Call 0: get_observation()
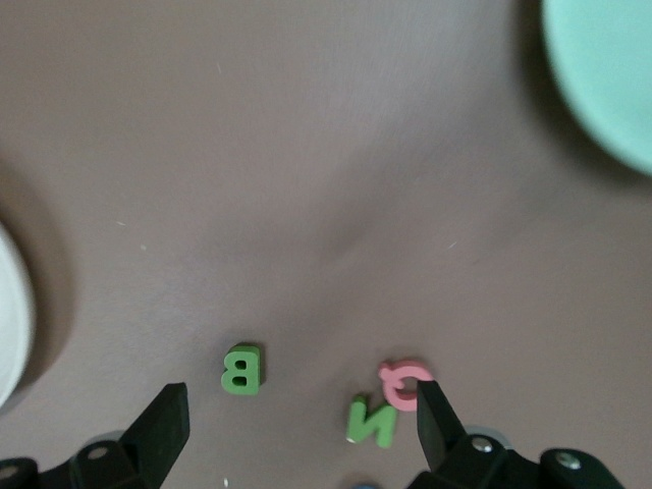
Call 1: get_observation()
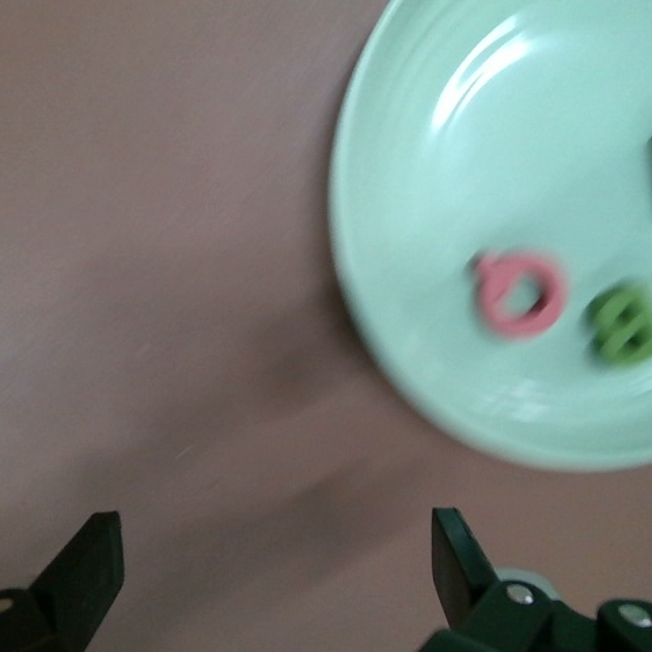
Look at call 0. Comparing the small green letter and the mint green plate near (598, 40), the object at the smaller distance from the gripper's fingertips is the small green letter.
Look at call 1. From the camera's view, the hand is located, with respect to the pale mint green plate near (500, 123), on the left.
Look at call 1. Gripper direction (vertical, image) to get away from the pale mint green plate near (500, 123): down.
